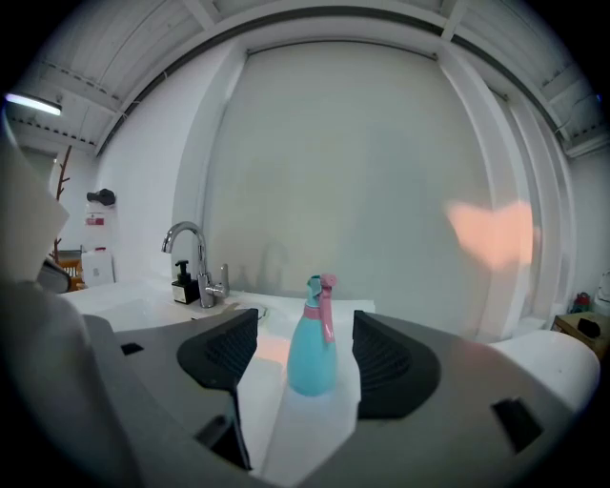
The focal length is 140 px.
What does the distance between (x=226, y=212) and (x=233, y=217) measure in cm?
4.8

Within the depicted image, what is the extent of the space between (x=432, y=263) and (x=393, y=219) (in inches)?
9.99

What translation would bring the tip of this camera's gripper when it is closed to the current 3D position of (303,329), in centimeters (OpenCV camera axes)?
(0.5, 6.9, 7.6)

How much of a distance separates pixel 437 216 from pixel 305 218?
552 millimetres

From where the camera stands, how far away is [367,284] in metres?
0.51

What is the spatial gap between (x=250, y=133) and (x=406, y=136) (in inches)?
29.04

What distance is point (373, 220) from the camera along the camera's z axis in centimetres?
51.0

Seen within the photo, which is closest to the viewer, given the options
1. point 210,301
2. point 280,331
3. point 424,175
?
point 280,331

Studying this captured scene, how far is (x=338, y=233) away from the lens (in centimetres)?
52.7

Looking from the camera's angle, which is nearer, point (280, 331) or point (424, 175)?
point (280, 331)

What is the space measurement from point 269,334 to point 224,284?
0.640ft

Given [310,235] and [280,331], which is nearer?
[280,331]

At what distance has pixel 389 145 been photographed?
0.50 meters

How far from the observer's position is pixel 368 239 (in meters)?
0.51

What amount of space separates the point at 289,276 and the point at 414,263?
0.50 meters

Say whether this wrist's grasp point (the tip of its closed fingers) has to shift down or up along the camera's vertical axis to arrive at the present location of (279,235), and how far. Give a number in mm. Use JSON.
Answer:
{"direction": "up", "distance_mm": 76}

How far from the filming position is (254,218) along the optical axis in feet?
1.88

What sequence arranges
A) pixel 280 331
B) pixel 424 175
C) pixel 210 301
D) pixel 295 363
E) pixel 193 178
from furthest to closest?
pixel 193 178, pixel 424 175, pixel 210 301, pixel 280 331, pixel 295 363

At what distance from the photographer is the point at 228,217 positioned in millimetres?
593

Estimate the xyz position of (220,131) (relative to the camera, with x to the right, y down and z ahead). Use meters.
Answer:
(-0.472, -0.619, 0.617)

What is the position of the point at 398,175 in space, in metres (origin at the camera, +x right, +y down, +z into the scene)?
(0.379, -0.267, 0.494)

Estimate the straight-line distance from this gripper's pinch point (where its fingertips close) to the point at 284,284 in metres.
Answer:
0.47

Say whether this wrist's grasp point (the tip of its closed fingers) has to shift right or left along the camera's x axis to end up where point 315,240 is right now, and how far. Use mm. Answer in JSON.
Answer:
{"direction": "right", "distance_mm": 44}

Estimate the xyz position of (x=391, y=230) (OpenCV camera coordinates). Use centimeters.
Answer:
(32.8, -4.4, 50.0)

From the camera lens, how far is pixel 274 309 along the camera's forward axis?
0.39 m

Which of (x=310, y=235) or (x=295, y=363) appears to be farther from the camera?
(x=310, y=235)

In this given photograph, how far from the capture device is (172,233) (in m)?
0.26
